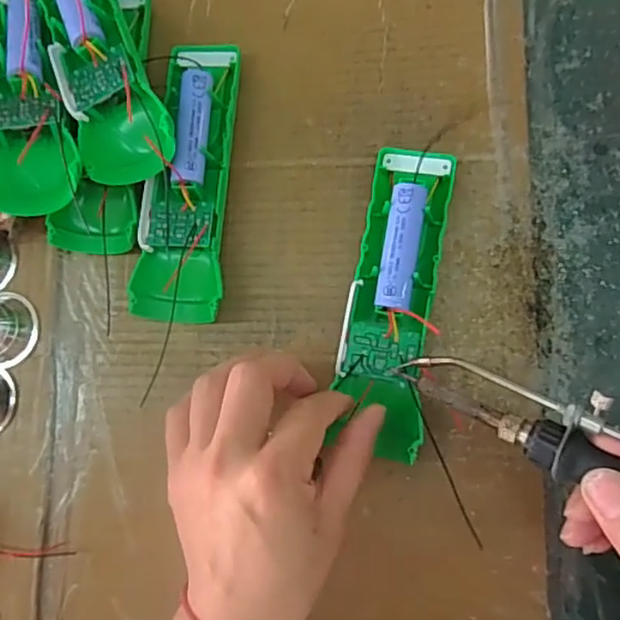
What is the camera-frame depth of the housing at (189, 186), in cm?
34.0
